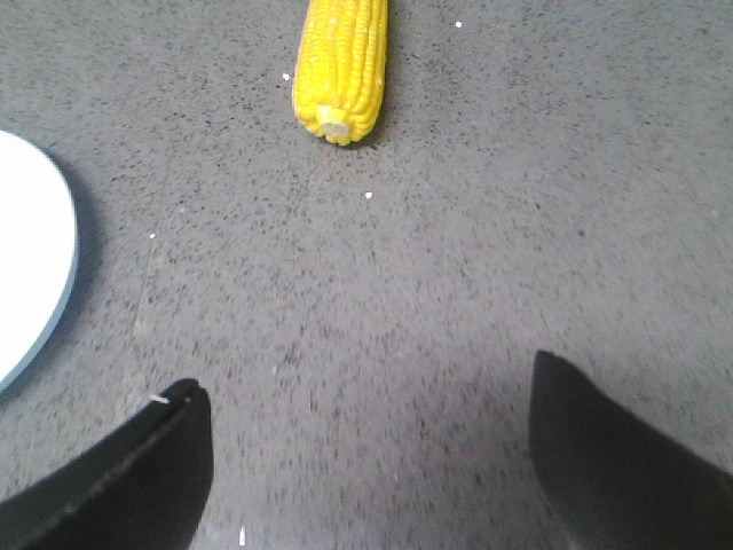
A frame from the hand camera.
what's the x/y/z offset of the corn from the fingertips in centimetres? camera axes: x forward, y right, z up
[19.9, -1.5, 14.9]
